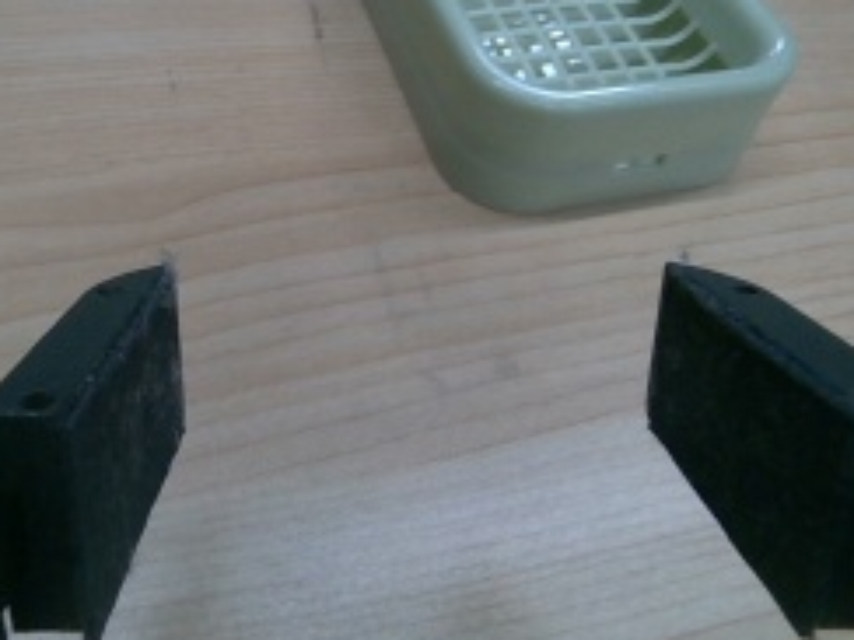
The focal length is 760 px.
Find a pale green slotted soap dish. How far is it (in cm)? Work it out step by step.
Pixel: (589, 54)
Edge pixels: (379, 33), (785, 33)
Size in the image = 785 - 379 = 406 px
Actual size ~ 10.1 cm
Distance from the camera = focal length * actual size / size in the image = 760 * 10.1 / 406 = 18.9 cm
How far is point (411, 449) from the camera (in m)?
0.15
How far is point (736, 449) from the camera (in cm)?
8.4
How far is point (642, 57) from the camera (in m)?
0.20
